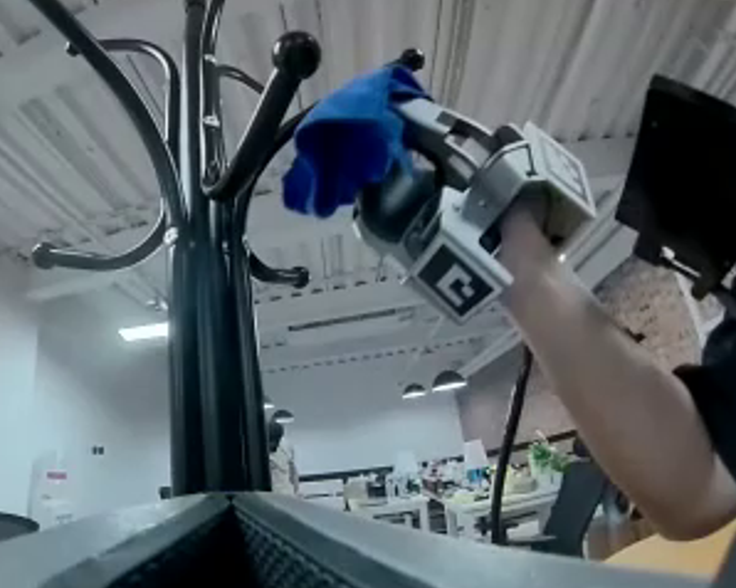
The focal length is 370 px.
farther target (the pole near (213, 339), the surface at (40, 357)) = The surface at (40, 357).
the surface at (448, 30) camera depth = 1.86 meters.
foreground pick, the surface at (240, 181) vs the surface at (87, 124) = The surface at (240, 181).
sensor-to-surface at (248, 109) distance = 1.95 meters.
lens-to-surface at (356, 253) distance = 3.80 meters.
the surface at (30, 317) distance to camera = 2.35 meters.
